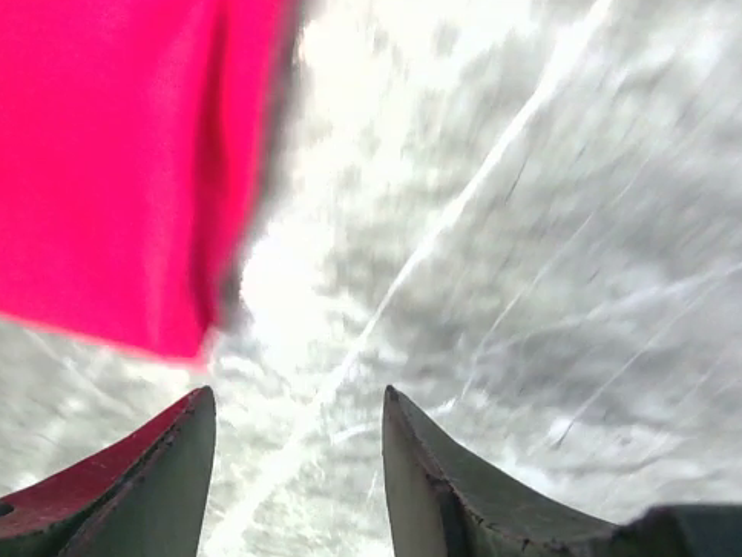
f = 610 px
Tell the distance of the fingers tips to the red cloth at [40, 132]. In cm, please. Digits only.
11.9
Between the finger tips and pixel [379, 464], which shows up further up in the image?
the finger tips
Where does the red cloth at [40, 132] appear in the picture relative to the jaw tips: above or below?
above
